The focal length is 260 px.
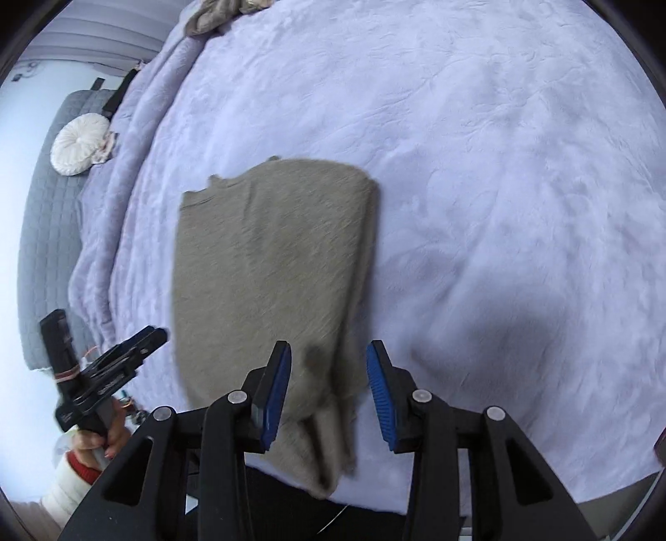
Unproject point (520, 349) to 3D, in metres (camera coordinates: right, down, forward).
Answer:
(0.118, 0.041, 0.119)

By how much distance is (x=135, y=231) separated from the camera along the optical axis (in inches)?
17.62

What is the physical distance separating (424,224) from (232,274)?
165 mm

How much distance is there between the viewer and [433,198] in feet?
0.489

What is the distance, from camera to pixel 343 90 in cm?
18.2

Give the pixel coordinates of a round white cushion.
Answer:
(79, 143)

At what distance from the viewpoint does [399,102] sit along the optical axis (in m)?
0.158

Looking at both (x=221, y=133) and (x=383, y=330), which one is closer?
(x=383, y=330)

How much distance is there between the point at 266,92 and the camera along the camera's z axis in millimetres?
231

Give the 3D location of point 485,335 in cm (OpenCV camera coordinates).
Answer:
(9.7, 3.2, 13.1)

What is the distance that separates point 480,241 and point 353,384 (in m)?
0.130

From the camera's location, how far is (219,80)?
0.942 ft

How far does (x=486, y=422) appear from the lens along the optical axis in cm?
6.2

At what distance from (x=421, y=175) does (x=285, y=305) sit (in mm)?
135

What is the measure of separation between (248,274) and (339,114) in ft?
0.524

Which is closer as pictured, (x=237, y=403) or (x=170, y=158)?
(x=237, y=403)

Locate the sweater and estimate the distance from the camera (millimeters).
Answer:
(271, 258), 196 millimeters

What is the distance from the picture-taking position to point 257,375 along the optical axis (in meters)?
0.097

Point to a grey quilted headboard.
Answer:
(45, 207)

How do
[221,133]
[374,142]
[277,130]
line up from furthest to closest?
[221,133], [277,130], [374,142]
